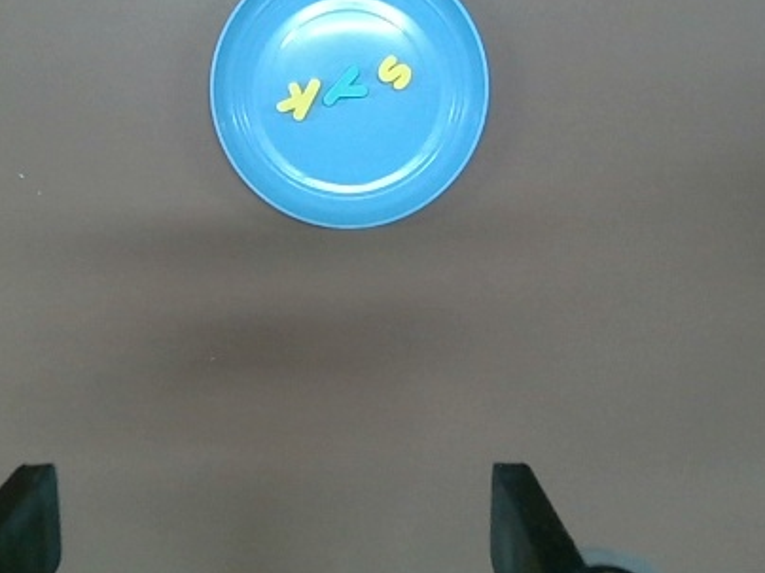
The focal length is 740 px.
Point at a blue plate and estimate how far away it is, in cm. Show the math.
Position in the image: (283, 167)
Opposite edges: (209, 88), (489, 88)
Apparent size = 489 − 209 = 280 px
Actual size ≈ 19.9 cm
Depth = focal length × actual size ÷ apparent size = 740 × 19.9 ÷ 280 = 52.6 cm
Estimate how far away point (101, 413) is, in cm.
58.4
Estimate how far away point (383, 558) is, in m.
0.62
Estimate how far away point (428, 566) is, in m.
0.62
